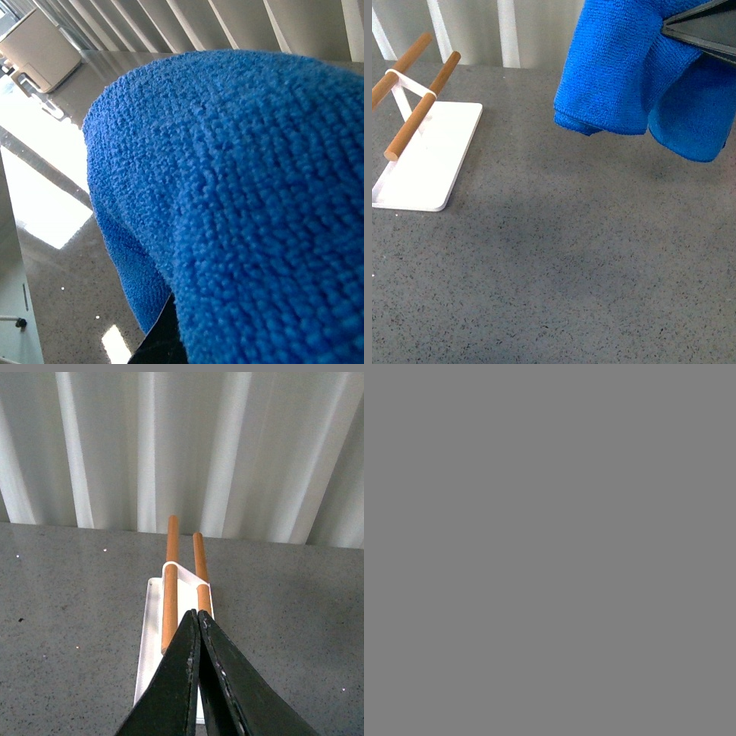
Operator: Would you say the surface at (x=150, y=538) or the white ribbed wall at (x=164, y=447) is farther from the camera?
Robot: The farther one is the surface at (x=150, y=538).
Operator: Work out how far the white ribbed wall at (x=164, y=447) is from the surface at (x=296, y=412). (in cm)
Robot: It's about 24.4 cm.
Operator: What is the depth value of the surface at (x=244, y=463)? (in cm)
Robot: 59.2 cm from the camera.
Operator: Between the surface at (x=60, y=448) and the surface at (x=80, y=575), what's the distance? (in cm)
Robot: approx 27.1 cm
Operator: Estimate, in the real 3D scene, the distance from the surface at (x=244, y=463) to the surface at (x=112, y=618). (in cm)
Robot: About 37.8 cm, straight-line.
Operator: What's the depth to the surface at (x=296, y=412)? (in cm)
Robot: Close to 55.5 cm.
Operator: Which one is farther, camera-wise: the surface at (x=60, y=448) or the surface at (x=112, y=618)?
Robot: I think the surface at (x=60, y=448).
